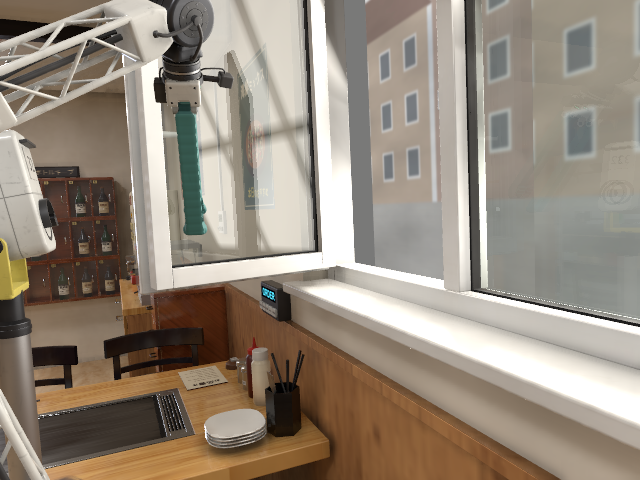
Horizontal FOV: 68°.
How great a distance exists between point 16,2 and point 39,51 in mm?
2454

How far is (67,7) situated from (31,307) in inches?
109.71

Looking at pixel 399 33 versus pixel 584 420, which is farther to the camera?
pixel 399 33

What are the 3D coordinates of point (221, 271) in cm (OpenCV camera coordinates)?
(-25.0, 8.0, 120.7)

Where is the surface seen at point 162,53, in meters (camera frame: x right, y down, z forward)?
(-0.248, -0.293, 0.746)

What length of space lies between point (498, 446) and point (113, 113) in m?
4.571

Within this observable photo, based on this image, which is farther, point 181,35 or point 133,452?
point 133,452

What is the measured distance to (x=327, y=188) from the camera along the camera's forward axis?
54.26 inches

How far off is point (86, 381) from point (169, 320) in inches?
82.95

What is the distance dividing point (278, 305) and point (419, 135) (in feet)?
8.587

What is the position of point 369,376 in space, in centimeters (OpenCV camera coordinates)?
(11.2, 30.9, 107.3)

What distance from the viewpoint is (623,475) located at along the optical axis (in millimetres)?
565

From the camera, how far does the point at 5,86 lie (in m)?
0.640

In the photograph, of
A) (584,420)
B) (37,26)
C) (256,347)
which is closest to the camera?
(584,420)

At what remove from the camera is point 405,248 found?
4.096 m

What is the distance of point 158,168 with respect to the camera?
3.647ft

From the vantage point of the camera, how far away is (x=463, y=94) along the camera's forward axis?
3.026 ft

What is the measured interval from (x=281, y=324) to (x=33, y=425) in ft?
2.871

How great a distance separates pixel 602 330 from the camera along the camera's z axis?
0.667 m

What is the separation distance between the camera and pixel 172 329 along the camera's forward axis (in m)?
2.261

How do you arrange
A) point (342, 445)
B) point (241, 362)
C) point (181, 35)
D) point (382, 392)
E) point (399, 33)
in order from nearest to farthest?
point (181, 35)
point (382, 392)
point (342, 445)
point (241, 362)
point (399, 33)

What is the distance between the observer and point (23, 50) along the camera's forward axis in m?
3.211

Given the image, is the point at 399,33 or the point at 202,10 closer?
the point at 202,10
